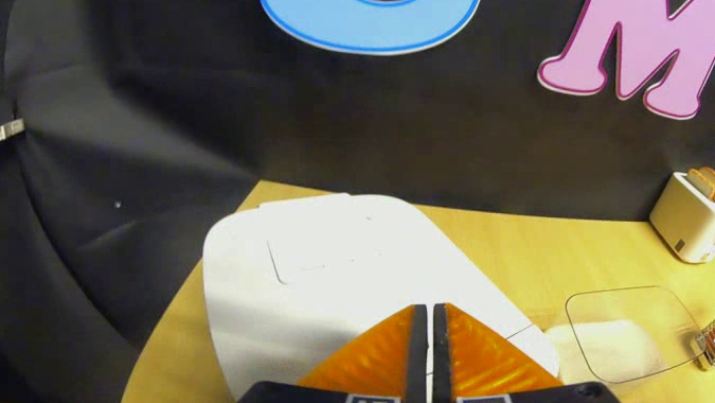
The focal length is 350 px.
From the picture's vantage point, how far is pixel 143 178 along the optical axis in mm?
604

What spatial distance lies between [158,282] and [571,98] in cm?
88.4

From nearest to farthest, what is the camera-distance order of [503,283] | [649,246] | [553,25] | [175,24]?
[553,25] → [175,24] → [503,283] → [649,246]

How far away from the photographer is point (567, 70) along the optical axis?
360 millimetres

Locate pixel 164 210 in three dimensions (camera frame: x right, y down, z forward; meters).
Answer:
(-0.428, 0.038, 0.663)

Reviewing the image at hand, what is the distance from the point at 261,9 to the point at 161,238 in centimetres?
57.6

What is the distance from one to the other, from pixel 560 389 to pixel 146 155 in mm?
716

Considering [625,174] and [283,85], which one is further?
[625,174]

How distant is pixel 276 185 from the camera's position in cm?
69.5

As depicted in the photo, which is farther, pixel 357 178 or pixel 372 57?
pixel 357 178

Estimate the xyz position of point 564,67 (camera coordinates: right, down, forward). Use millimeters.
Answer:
(272, -201, 358)

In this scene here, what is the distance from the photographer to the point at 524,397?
6.6 centimetres

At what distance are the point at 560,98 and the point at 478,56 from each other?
0.491ft

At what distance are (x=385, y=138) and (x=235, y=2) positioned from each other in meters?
0.320

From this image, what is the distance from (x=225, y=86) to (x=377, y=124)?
251mm

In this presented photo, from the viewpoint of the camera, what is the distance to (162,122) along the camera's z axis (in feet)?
1.798

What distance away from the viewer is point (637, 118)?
1.304ft

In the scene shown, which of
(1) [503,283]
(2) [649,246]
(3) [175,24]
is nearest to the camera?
(3) [175,24]

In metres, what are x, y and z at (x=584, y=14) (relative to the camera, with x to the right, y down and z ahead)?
(0.276, -0.263, 0.291)

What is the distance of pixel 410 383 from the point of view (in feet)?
0.289

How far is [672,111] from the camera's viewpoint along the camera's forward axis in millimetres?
368

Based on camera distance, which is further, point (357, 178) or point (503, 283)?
point (357, 178)

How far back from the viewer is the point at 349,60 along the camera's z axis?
40.7cm
